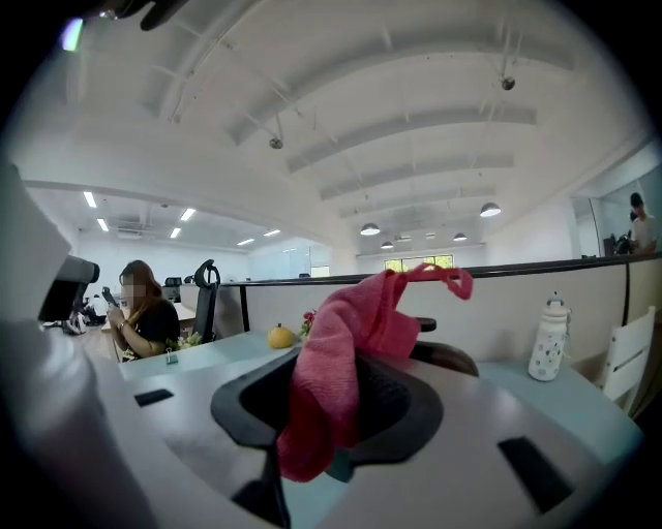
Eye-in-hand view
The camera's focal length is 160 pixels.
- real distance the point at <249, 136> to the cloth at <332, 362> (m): 3.25
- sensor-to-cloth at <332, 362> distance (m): 0.08
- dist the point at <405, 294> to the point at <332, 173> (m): 4.15
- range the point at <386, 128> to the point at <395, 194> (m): 2.31
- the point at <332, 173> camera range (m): 3.65
